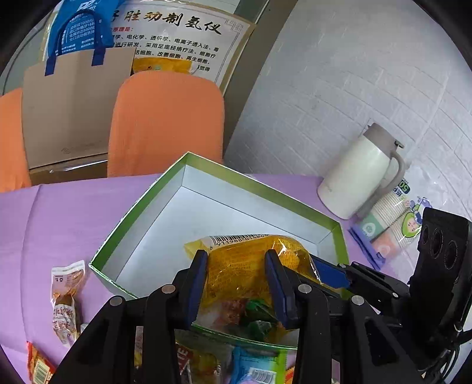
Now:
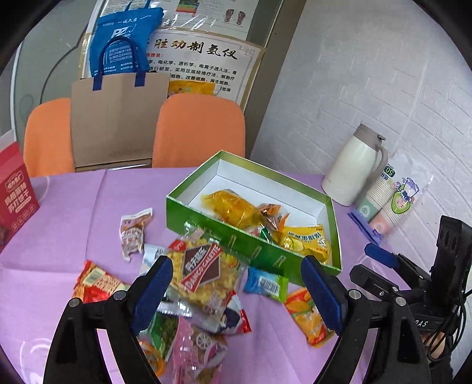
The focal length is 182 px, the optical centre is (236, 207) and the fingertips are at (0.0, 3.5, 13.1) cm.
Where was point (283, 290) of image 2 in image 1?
[281, 373]
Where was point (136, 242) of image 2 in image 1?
[68, 331]
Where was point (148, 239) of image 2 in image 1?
[86, 310]
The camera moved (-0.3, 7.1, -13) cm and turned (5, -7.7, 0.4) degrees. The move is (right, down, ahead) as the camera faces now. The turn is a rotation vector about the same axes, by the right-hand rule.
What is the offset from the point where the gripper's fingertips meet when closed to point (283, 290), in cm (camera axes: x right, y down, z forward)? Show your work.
In image 1: (281, 373)
Lens distortion: too large to triangulate
Depth ≈ 23.7 cm
Right of the camera ≈ 6.7 cm
Down from the camera ≈ 11.9 cm
Offset = (right, down, depth) − fingertips = (6.7, 11.9, 23.7) − (0.0, 3.5, 13.1) = (6.7, 8.4, 10.6) cm
Would the fingertips close on that exact spot? no
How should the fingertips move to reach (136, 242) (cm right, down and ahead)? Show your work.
In image 1: (68, 331)
Lens distortion: too large to triangulate
Depth ≈ 22.2 cm
Right of the camera ≈ -13.9 cm
Down from the camera ≈ 4.9 cm
Offset = (right, down, depth) − fingertips = (-13.9, 4.9, 22.2) − (0.0, 3.5, 13.1) = (-13.9, 1.4, 9.1) cm
Would the fingertips close on that exact spot? no
